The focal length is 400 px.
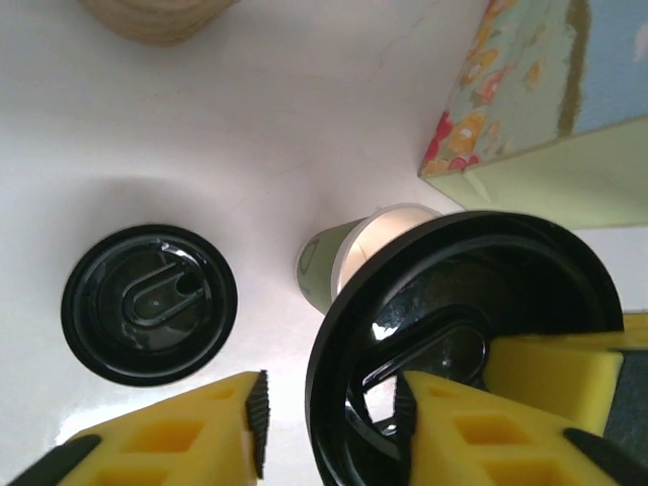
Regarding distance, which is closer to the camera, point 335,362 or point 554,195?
point 335,362

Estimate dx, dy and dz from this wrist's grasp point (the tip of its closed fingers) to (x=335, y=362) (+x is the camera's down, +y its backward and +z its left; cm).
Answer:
(-0.7, 0.0, -0.1)

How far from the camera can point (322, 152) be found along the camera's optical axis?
31.8 centimetres

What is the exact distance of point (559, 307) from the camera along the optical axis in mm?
112

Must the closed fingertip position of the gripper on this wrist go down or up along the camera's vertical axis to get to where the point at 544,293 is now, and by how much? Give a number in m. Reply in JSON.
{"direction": "up", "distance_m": 0.021}

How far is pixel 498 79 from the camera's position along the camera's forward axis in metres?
0.310

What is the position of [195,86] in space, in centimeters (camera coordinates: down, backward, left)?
(-11.0, -27.9, 9.1)

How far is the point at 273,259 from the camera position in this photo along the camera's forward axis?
30.2 centimetres

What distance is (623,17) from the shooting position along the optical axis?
0.712 ft

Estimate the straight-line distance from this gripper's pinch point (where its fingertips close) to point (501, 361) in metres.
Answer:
0.054

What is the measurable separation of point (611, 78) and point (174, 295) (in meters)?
0.270

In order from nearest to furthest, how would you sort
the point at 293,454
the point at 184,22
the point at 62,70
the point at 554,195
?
1. the point at 184,22
2. the point at 62,70
3. the point at 554,195
4. the point at 293,454

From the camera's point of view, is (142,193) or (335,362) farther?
(142,193)

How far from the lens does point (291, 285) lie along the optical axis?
1.009 feet

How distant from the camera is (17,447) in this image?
241mm

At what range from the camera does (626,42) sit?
209 mm

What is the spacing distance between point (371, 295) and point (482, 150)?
0.779ft

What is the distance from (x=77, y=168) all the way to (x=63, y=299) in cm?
9.3

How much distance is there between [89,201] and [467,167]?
265 mm

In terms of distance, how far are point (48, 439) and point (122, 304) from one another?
0.356 feet

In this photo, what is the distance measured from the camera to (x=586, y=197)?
27.1cm

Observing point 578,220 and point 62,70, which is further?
point 578,220

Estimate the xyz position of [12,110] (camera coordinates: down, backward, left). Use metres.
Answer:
(-0.079, -0.238, 0.188)

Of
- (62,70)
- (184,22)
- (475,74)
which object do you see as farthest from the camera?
(475,74)

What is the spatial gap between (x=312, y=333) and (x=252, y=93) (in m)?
0.189

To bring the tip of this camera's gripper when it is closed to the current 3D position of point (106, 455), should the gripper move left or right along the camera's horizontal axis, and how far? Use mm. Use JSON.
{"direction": "left", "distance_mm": 34}

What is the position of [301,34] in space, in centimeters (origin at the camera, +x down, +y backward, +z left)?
(-16.2, -30.9, 1.8)
